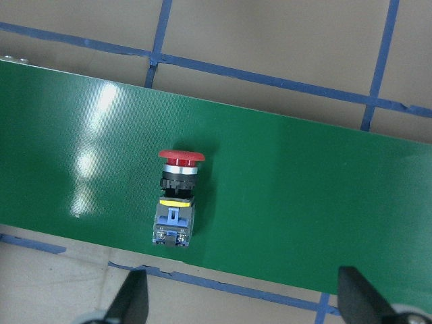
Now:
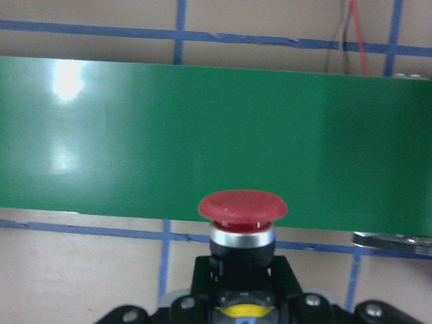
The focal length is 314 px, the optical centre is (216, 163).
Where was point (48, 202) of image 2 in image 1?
[237, 263]
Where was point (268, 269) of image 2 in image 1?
on the gripper
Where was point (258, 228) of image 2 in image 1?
moved
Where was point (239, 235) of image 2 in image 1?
moved
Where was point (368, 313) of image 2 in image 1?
on the gripper
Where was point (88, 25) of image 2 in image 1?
[280, 79]
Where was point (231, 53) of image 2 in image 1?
[422, 128]
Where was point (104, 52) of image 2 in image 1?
[291, 108]
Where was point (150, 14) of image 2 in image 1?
[346, 78]
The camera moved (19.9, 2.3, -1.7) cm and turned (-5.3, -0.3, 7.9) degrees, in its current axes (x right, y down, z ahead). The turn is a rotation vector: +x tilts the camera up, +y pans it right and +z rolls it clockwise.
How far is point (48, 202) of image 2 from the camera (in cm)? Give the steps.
In image 1: (237, 263)
Lens distortion: small
Corrected for the turn = (237, 263) rotated by (5.3, 0.3, -7.9) degrees = (249, 228)
Disparity in x = 249 − 48 = 201 px
Pixels from centre = 249 − 216 = 33 px
Depth = (focal length × move right − pixels from centre × move ahead) / disparity = (314 × 19.9 − 33 × (-1.7)) / 201 = (6248.6 − (-56.1)) / 201 = 6304.7 / 201 = 31.4 cm
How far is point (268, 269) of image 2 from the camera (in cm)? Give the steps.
In image 1: it moves with the camera, so can't triangulate
Estimated depth ≈ 14.6 cm
